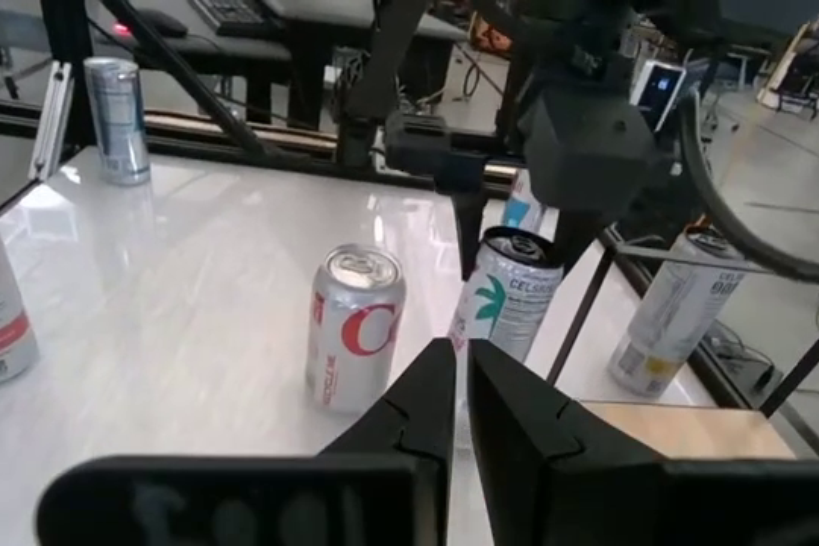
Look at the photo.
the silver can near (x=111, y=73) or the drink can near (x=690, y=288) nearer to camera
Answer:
The drink can is in front.
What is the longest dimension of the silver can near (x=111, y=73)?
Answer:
5.5 inches, roughly.
